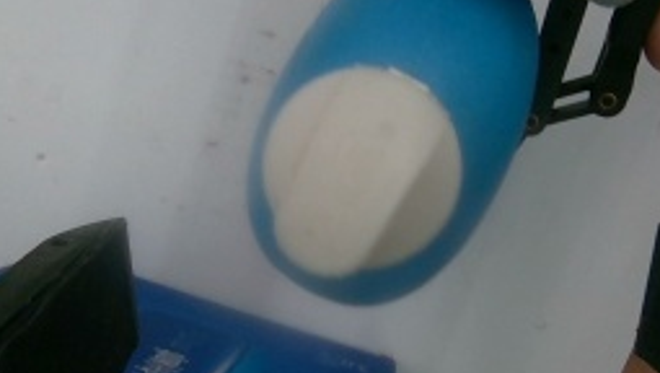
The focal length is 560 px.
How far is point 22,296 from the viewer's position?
0.230 ft

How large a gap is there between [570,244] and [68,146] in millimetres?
339

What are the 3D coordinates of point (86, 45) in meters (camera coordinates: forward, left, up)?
(0.371, 0.160, 0.093)

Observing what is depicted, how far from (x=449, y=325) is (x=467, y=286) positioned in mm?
29

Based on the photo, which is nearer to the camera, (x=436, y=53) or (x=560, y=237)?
(x=436, y=53)

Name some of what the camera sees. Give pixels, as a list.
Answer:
- white cap [363, 169]

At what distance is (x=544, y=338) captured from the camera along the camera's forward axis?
36.9 centimetres

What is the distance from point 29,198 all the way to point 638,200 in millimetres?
403

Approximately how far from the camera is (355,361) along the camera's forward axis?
0.355m

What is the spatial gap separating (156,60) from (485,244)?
0.805 ft

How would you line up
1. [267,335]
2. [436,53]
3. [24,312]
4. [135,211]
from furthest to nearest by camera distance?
[135,211], [267,335], [436,53], [24,312]

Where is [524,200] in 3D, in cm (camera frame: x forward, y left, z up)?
(35.9, -12.4, -0.9)

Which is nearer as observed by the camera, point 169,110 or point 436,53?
point 436,53

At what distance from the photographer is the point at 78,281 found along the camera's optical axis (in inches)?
3.08

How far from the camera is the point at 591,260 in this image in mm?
361

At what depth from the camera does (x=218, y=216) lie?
376 millimetres

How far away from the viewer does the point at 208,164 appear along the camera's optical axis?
37.2 centimetres

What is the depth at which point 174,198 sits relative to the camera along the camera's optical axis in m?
0.377
